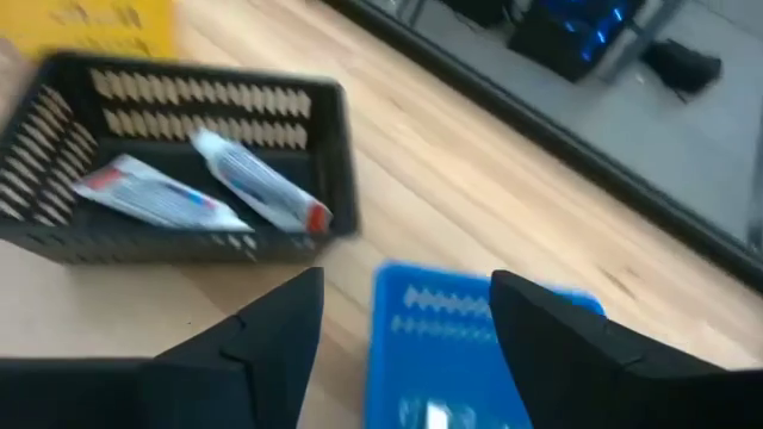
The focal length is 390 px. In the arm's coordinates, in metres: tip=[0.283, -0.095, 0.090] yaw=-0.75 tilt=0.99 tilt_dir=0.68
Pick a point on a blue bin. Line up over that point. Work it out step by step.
Blue bin: pixel (478, 346)
Spot straight below the gripper: (353, 373)
Offset right in the image: about 0.068 m
Offset up in the image: about 0.016 m
Image right, in the arm's axes = (cos(yaw), sin(yaw)) = (cos(-0.75), sin(-0.75)) = (0.732, -0.682)
Image up, in the arm's axes = (-sin(yaw), cos(yaw)) = (0.682, 0.732)
Move = offset right * image right + offset up * image up = 0.068 * (0.732, -0.682) + 0.016 * (0.682, 0.732) = (0.061, -0.035) m
New position = tip + move = (0.283, -0.095) + (0.061, -0.035) = (0.344, -0.130) m
Distance to move = sqrt(0.061^2 + (-0.035)^2) = 0.070 m
Already lined up (within 0.02 m)? 0.070 >= 0.02, so no
